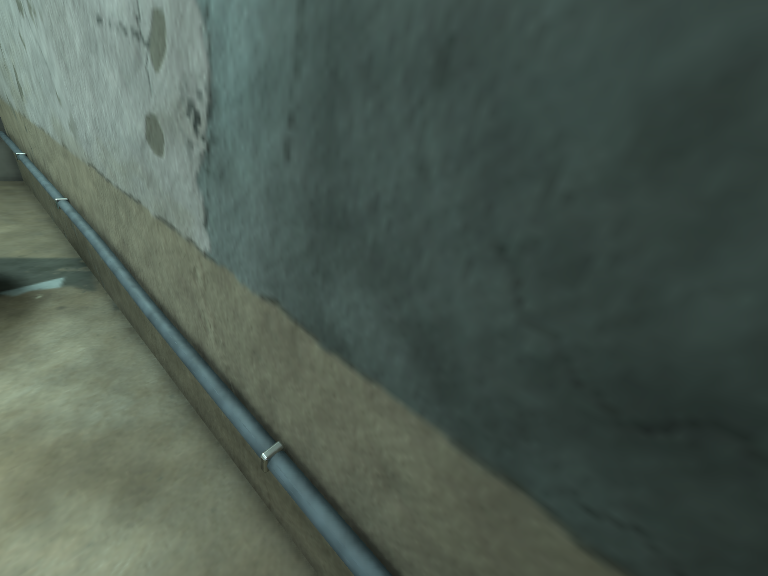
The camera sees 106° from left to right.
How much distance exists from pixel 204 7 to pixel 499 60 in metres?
0.243

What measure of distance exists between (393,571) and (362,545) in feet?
0.115

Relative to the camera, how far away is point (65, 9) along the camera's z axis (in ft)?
1.347

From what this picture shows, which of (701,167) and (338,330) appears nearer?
(701,167)

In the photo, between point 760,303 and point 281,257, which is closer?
point 760,303

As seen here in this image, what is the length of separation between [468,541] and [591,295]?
0.191 m

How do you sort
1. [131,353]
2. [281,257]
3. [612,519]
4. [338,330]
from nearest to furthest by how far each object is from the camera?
[612,519], [338,330], [281,257], [131,353]

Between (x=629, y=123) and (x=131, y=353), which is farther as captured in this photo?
(x=131, y=353)

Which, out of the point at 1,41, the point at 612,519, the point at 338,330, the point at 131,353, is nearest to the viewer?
the point at 612,519

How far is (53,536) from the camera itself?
0.375 m

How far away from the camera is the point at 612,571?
0.144 meters

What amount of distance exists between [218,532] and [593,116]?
1.946ft

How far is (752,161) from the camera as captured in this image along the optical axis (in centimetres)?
8.6

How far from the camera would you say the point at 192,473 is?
0.467 meters

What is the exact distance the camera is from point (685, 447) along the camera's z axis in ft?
0.372

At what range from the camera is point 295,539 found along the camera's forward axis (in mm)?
409

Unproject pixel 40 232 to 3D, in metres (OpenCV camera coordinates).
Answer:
(-1.206, -0.195, 1.024)

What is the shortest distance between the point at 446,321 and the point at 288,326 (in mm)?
163

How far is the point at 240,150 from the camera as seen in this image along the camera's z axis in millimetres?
242

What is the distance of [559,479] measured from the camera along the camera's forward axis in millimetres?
148

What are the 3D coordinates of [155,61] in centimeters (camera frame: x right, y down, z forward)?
(-22.8, -22.6, 29.1)

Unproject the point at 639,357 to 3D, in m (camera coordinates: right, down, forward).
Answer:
(0.100, 0.027, 0.115)

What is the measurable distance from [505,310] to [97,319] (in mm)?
959
